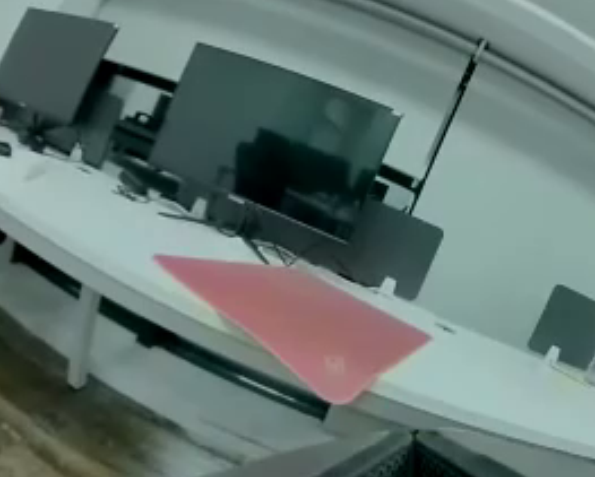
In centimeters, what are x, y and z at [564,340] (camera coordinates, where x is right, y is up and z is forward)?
(83.0, -32.9, 83.2)

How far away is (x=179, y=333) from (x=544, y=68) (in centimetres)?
146.1

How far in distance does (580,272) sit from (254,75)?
1.368m

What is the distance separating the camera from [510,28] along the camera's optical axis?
3.131 ft

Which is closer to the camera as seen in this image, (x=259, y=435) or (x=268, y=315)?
(x=268, y=315)

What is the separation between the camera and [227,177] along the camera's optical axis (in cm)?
92.3

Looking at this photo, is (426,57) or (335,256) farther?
(426,57)

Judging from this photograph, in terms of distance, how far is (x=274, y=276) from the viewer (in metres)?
0.739

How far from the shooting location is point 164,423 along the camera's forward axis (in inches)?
46.91

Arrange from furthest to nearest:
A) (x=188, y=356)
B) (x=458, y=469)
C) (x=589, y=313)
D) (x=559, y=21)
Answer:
(x=188, y=356) → (x=559, y=21) → (x=589, y=313) → (x=458, y=469)

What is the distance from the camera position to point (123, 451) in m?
1.003

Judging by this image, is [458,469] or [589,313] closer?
[458,469]

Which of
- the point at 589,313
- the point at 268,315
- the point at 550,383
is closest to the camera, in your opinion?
the point at 268,315

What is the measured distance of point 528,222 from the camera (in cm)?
110.8

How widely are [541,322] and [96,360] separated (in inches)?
65.75

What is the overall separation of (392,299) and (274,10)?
1269mm

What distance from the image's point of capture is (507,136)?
1.126m

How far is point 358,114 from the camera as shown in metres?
0.818

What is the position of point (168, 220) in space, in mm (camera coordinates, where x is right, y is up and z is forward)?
(-327, 47, 895)

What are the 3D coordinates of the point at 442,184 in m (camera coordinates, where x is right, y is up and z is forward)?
(0.530, 0.213, 1.192)

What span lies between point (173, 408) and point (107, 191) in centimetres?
79.9

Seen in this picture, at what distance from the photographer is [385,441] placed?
0.294 ft

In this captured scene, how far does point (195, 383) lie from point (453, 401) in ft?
4.057
